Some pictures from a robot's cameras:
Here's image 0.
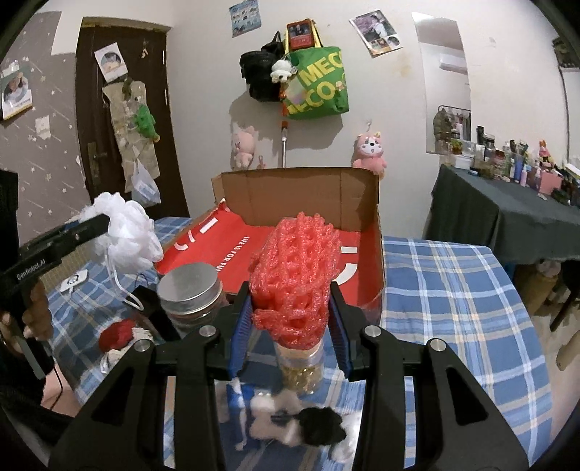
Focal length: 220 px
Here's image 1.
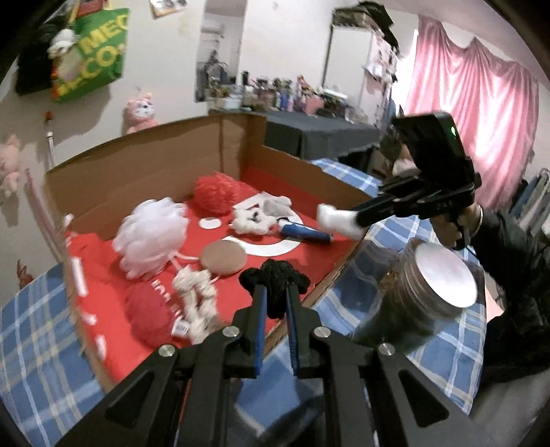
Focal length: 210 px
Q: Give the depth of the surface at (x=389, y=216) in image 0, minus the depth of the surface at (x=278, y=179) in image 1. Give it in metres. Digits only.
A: 0.887
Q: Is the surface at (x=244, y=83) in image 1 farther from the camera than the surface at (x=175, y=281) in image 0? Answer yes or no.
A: Yes.
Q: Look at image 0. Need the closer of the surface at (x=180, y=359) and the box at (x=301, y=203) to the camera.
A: surface at (x=180, y=359)
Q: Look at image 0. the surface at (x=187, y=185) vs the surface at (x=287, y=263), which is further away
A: surface at (x=187, y=185)
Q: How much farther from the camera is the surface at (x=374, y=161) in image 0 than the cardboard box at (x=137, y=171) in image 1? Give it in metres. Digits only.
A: 0.839
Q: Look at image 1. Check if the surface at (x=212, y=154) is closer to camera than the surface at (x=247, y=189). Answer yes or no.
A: Yes.
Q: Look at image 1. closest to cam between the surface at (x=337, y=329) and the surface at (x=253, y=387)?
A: surface at (x=253, y=387)
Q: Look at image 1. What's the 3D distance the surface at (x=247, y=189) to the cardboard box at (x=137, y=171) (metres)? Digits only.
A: 0.203
